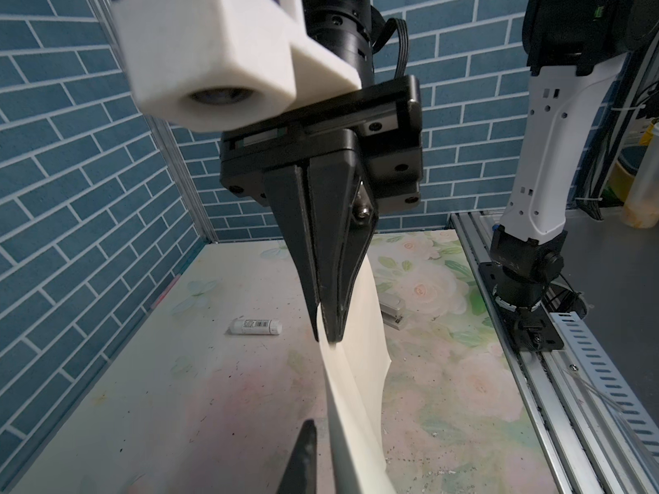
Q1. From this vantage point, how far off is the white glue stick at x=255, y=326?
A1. 20.2in.

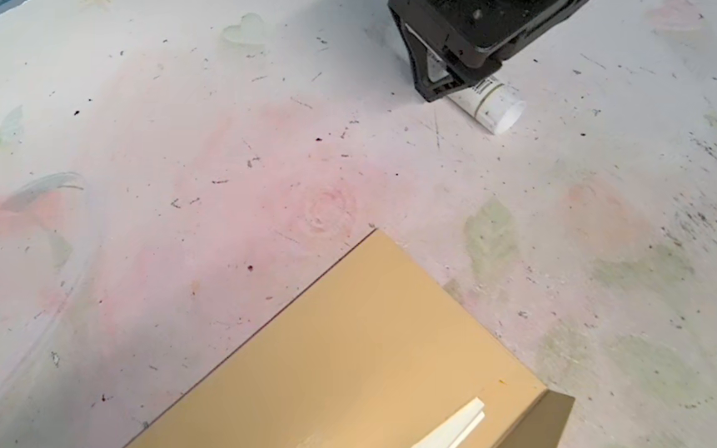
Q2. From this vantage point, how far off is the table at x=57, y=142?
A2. 13.8in.

